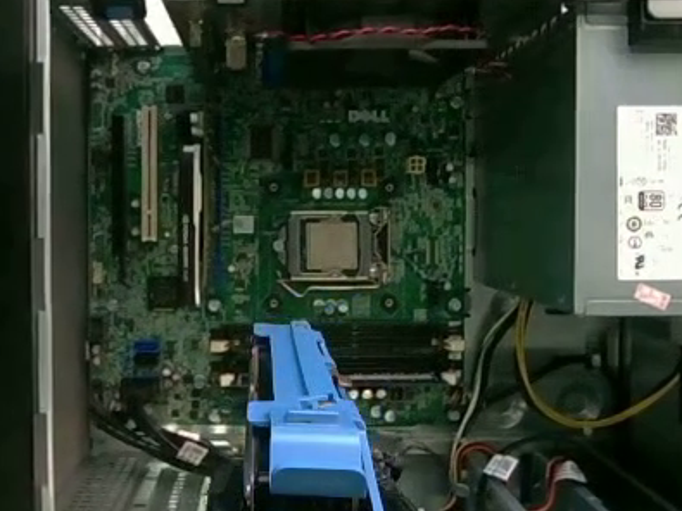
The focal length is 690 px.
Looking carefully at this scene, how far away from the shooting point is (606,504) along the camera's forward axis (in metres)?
0.39

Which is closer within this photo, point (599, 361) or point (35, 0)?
point (35, 0)

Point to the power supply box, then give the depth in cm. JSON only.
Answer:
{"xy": [641, 170], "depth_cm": 31.9}

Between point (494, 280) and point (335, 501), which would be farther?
point (494, 280)

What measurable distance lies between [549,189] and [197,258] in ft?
0.60

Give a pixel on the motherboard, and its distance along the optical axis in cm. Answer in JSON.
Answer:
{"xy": [313, 176], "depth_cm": 43.9}

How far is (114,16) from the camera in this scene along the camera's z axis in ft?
1.00

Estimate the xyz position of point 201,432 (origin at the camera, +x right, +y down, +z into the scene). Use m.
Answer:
(-0.090, 0.113, 0.435)

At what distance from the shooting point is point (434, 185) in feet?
1.48

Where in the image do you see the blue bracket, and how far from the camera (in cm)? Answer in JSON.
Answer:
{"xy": [313, 461], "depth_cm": 12.8}

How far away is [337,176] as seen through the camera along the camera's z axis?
17.31 inches

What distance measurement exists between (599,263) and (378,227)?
15.7 cm

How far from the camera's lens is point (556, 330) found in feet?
1.56

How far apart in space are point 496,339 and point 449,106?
0.501ft

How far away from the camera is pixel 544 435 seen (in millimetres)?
461

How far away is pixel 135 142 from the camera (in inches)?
16.81

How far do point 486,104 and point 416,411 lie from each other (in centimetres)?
20.3

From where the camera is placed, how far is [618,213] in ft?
1.05

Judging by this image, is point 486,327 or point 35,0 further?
point 486,327

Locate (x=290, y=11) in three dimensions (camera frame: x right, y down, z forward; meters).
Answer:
(-0.022, -0.109, 0.300)

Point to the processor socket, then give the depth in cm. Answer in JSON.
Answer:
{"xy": [335, 246], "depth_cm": 44.2}
